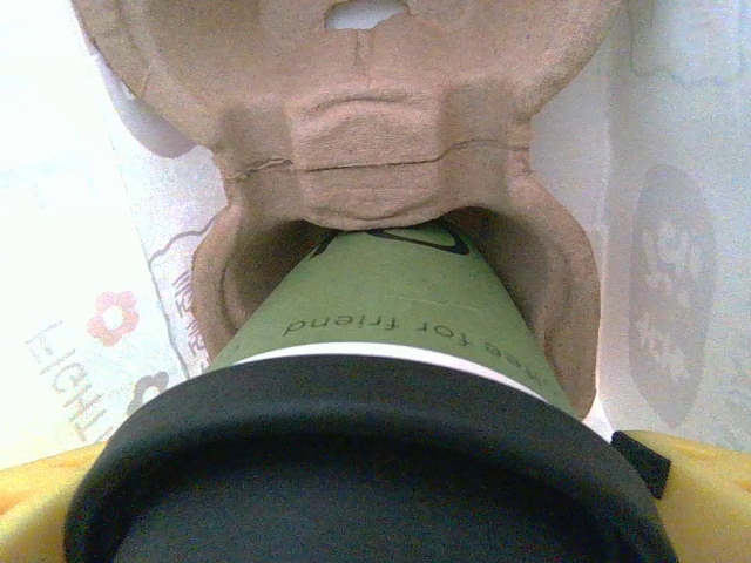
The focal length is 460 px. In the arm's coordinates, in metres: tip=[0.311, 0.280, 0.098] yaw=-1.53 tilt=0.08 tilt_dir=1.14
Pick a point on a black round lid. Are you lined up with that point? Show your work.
Black round lid: pixel (306, 458)
Going straight down, the gripper lands at: (395, 289)
Error right in the image ≈ -0.007 m
Error up in the image ≈ 0.027 m (measured in the arm's xy plane; from this camera angle, the point appears below the landing spot)
Image right, in the arm's axes = (cos(yaw), sin(yaw)) = (cos(-1.53), sin(-1.53)) = (0.041, -0.999)
Image up, in the arm's axes = (-sin(yaw), cos(yaw)) = (0.999, 0.041)
Move = error right × image right + error up × image up = -0.007 × (0.041, -0.999) + 0.027 × (0.999, 0.041) = (0.027, 0.008) m
Goal = tip + move = (0.311, 0.280) + (0.027, 0.008) = (0.338, 0.288) m
Distance to move = √(0.027² + 0.008²) = 0.028 m
Lined up (within 0.02 m)? 0.028 ≥ 0.02, so no
